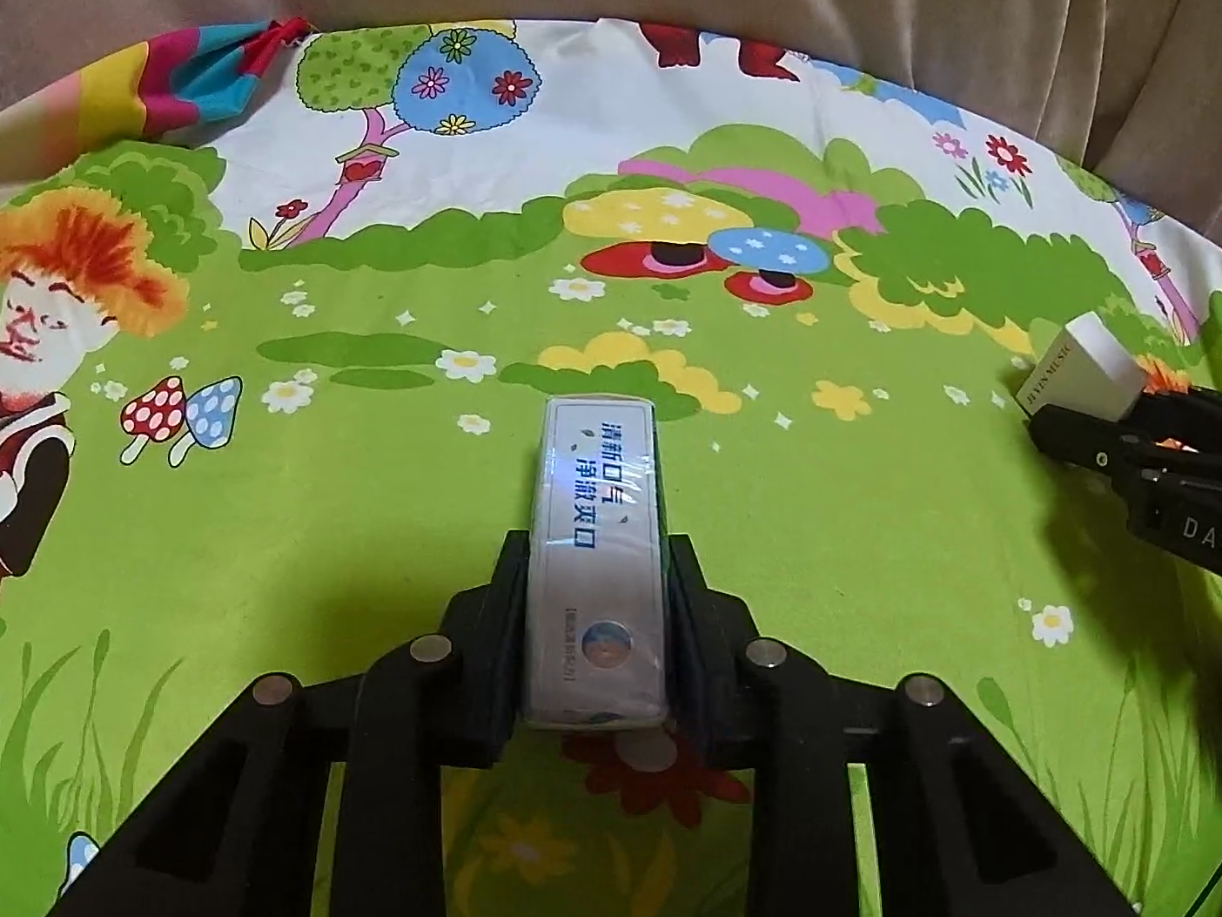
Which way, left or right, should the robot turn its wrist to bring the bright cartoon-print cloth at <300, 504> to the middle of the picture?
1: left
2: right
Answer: 1: left
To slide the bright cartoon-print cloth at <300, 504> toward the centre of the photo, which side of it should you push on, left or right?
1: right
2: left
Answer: 2: left
